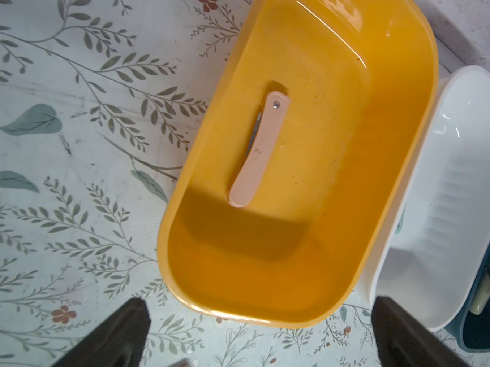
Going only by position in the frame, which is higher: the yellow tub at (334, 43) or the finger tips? The yellow tub at (334, 43)
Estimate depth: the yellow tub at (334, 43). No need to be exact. Roughly 216 millimetres
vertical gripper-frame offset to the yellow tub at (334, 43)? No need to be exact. Up 87 millimetres
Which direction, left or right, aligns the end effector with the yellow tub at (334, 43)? Right
